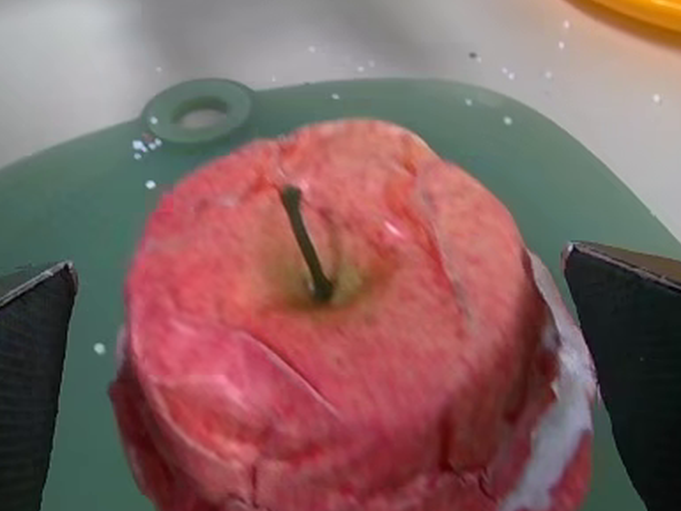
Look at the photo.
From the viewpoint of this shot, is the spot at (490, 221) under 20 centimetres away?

yes

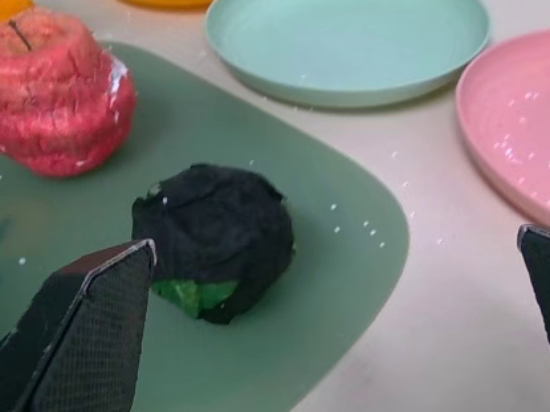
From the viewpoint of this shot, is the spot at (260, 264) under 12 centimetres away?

no

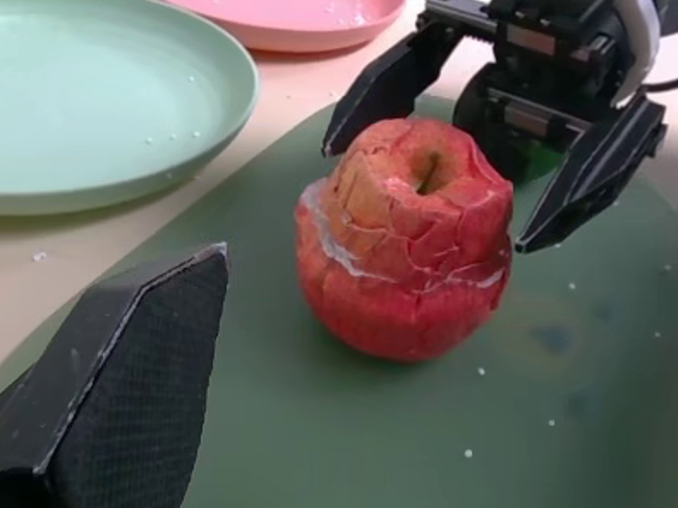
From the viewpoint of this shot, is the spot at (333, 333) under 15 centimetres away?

no

